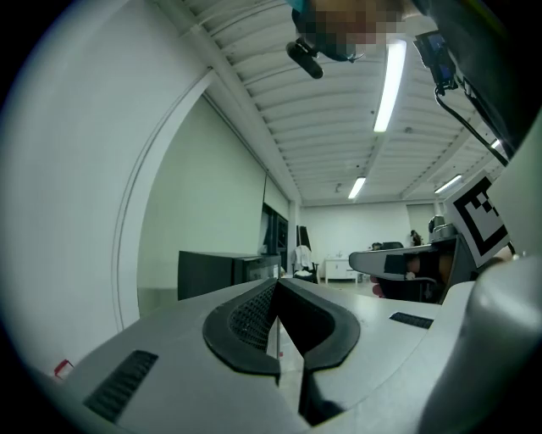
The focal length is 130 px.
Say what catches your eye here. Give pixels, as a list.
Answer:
- ceiling lights (389, 76)

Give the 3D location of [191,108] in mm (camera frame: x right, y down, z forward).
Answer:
(-752, -998, 847)

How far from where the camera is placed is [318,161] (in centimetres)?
252.8

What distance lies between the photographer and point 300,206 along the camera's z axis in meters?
4.544

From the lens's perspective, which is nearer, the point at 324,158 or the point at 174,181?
the point at 174,181

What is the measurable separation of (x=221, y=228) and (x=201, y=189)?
1.472ft

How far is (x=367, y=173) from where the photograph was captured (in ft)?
8.063

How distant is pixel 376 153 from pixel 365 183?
143.5 cm

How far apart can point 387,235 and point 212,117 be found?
209.72 inches

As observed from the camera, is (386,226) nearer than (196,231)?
No

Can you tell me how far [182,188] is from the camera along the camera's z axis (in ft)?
2.836

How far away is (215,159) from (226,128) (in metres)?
0.501

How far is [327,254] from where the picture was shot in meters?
3.943

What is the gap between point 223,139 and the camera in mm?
1286

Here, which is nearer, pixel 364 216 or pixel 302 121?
pixel 302 121

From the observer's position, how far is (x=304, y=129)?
1.773 meters

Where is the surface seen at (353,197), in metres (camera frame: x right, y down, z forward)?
(2.313, -0.575, 3.317)

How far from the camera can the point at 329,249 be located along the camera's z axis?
13.027 feet
